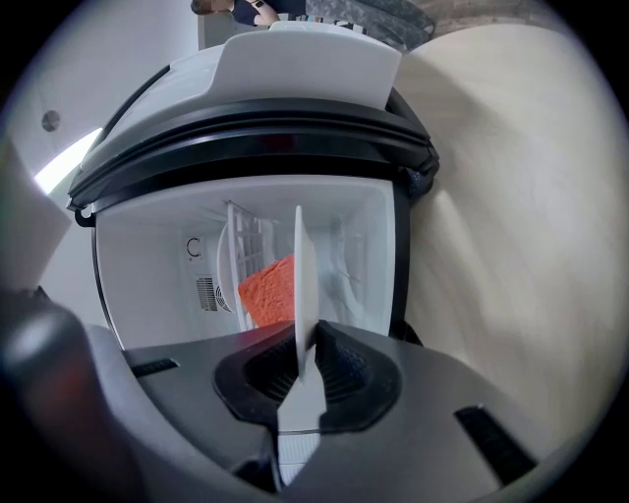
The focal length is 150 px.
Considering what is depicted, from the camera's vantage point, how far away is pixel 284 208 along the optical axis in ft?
0.682

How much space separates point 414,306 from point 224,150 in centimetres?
26.1

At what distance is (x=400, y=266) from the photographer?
0.488ft

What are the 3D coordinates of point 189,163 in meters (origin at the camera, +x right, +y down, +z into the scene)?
(-0.102, -0.071, 0.090)

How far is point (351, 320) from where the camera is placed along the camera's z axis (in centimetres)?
24.9

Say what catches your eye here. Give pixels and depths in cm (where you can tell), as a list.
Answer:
- plate [304,276]
- wire shelf [250,236]
- food [268,292]: 13.1 cm

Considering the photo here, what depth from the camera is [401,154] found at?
10.1 centimetres

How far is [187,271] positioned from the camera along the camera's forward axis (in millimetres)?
311

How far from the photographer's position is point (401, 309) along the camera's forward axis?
15.4cm

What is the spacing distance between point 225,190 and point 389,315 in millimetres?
220

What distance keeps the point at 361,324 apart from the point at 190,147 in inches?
11.06

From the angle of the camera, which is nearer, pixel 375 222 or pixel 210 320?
pixel 375 222

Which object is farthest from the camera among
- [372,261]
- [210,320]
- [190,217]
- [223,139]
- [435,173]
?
[210,320]

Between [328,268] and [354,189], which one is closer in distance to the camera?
[354,189]

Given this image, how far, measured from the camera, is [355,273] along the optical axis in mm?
229

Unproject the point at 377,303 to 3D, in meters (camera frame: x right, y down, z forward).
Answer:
(0.077, 0.063, 0.166)

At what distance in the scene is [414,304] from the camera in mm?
170

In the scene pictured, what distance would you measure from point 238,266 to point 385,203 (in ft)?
0.605
